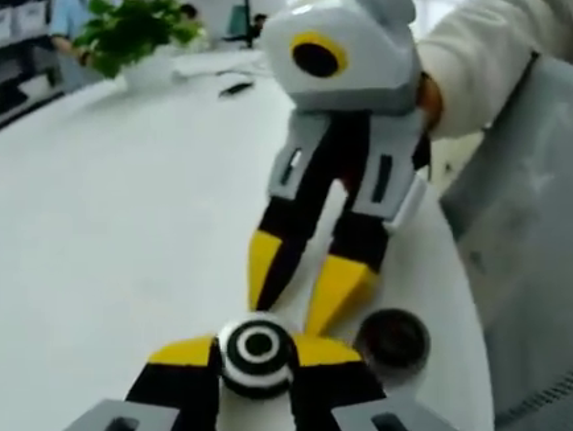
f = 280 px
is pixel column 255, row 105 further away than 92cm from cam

no

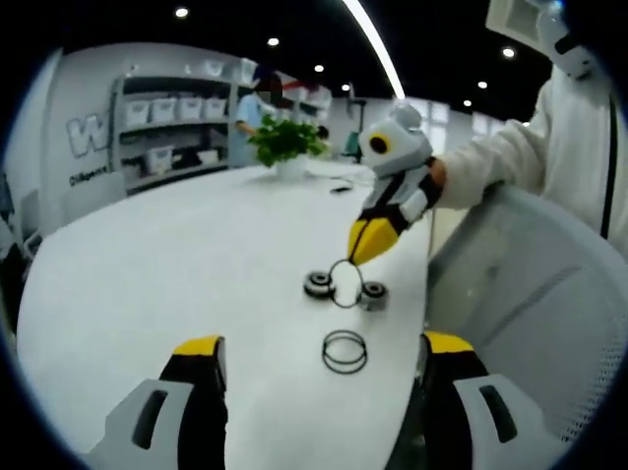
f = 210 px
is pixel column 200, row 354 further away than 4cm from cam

yes

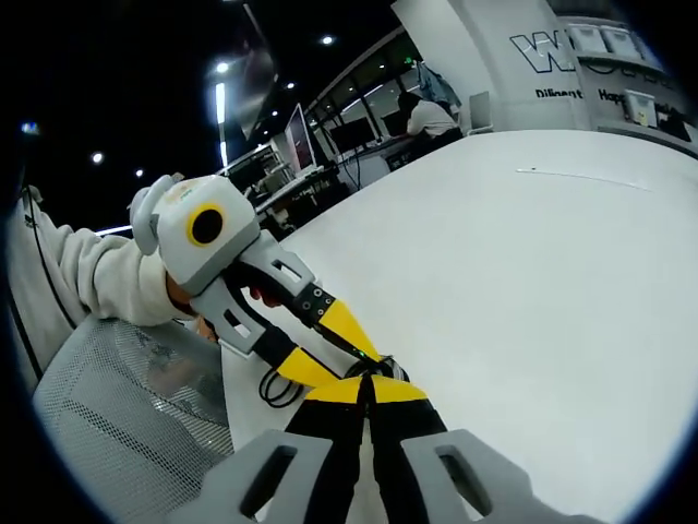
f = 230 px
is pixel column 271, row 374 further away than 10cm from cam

yes

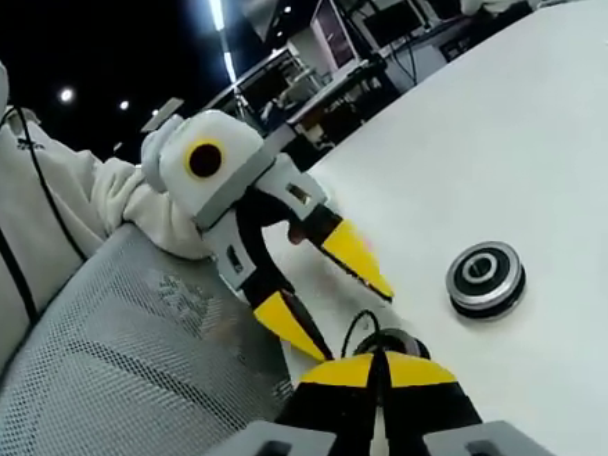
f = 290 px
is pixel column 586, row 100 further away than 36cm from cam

no

